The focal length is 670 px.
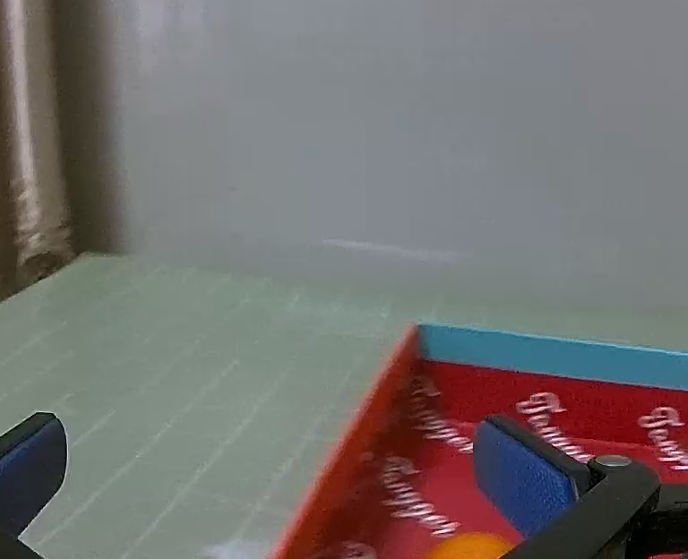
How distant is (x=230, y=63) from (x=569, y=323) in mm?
366

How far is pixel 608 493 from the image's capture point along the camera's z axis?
9.0cm

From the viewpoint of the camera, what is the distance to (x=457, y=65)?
514 millimetres

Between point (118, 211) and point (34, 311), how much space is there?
20.6cm

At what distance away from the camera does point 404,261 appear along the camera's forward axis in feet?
1.891

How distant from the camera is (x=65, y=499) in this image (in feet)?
0.896

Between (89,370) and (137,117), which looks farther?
(137,117)

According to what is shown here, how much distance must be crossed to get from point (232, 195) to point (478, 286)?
0.239m

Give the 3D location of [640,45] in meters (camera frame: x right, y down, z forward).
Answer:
(0.234, -0.178, 0.460)

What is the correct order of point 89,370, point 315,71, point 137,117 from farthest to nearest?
point 137,117
point 315,71
point 89,370

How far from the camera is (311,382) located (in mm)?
393

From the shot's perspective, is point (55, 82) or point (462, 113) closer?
point (462, 113)

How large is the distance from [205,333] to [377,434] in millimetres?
211

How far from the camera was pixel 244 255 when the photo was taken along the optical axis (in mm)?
626

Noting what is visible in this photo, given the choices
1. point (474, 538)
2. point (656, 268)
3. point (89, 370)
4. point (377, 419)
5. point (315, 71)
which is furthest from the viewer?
point (315, 71)

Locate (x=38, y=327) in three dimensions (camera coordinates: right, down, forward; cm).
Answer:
(-22.1, 3.6, 44.9)

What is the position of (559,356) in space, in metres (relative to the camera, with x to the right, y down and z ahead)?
(0.109, 0.039, 0.323)

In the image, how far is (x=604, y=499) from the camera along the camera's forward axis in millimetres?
87

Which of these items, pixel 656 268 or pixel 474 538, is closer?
pixel 474 538

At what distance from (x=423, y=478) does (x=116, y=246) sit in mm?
476

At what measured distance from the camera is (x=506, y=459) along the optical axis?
126mm

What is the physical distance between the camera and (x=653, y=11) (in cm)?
44.9

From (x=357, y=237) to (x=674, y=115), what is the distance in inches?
11.39
